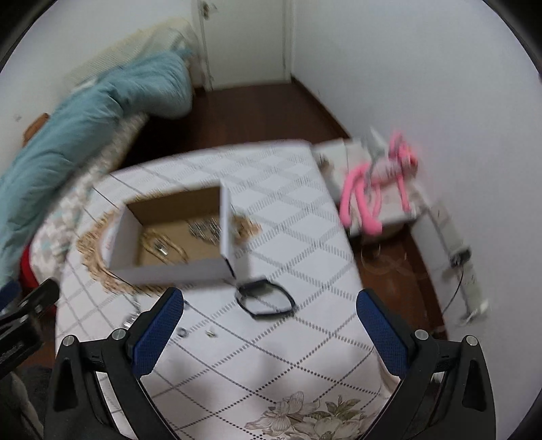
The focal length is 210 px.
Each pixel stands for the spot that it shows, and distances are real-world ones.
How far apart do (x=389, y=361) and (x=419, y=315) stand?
839mm

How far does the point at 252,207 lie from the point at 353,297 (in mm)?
218

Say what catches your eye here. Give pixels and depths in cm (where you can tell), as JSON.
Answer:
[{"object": "silver chain", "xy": [205, 230]}, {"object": "white cardboard box", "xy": [176, 271], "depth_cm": 24.2}, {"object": "pink plush toy", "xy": [375, 183], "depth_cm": 70.3}, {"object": "small ring", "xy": [183, 333]}, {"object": "black wristband", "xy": [266, 298], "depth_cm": 27.3}, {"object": "white door", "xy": [244, 41]}]

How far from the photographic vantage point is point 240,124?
1346mm

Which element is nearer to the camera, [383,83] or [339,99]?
[383,83]

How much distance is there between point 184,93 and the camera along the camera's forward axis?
1.046 metres

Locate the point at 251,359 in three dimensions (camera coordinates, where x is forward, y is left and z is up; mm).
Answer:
(229, 23, -164)

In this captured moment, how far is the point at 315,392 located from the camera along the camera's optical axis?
0.660 feet

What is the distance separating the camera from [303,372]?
0.712 feet

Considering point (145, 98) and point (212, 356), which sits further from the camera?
point (145, 98)

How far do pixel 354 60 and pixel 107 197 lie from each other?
123.2cm

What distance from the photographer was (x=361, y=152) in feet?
2.629

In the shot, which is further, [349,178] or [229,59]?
[229,59]

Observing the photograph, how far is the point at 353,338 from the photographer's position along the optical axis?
0.778ft

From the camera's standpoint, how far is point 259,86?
5.923 feet

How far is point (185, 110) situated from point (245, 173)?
3.852 feet

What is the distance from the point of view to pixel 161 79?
0.831 m

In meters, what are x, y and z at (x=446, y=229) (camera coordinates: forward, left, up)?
(0.526, -0.609, 0.003)
